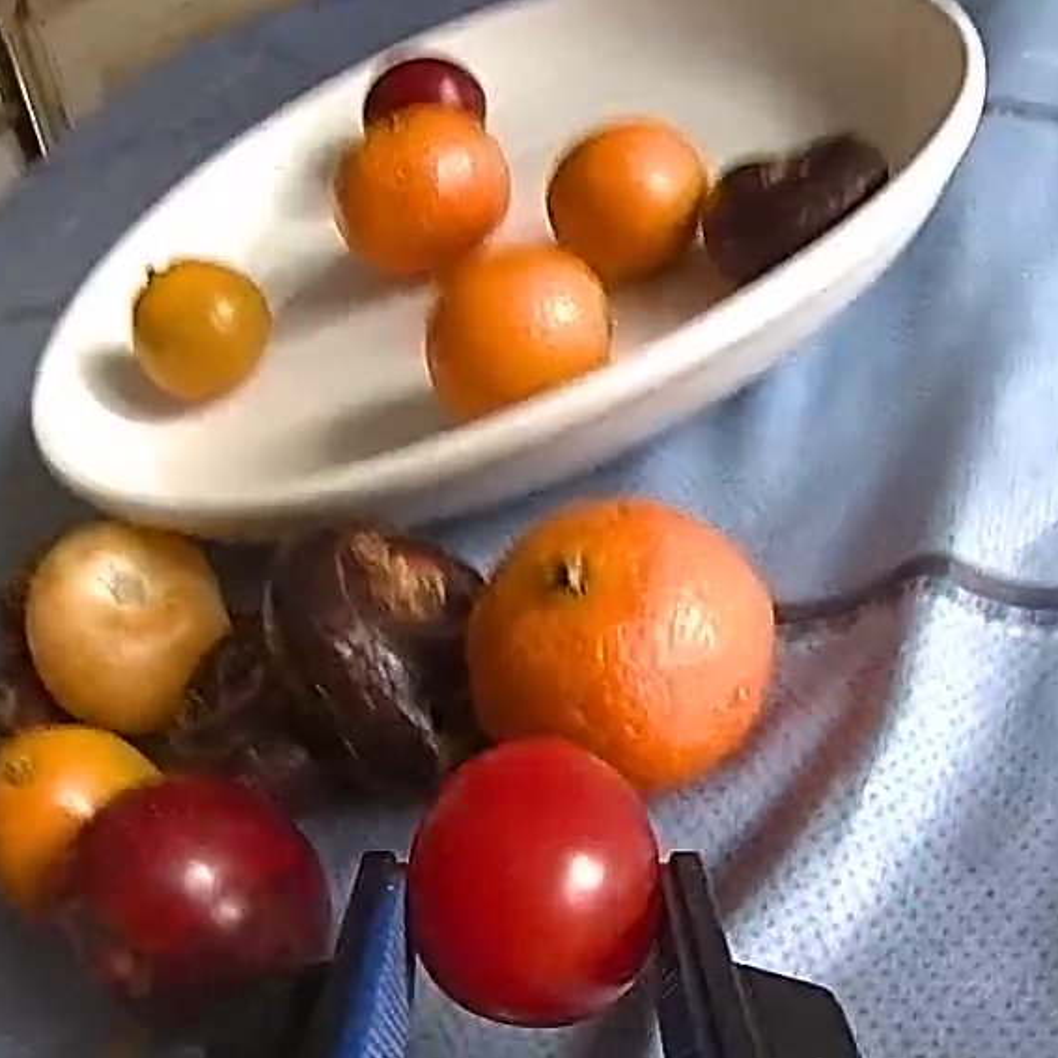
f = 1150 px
Quick one: is the red fruit at pixel (532, 872) under 4cm wide? Yes or no? -> Yes.
The red fruit at pixel (532, 872) is how far from the camera? Report lengths in cm. -> Approx. 11.3cm.
In terms of distance to the camera, which is greater: the white plate or the large orange at pixel (626, 627)? -> The white plate.
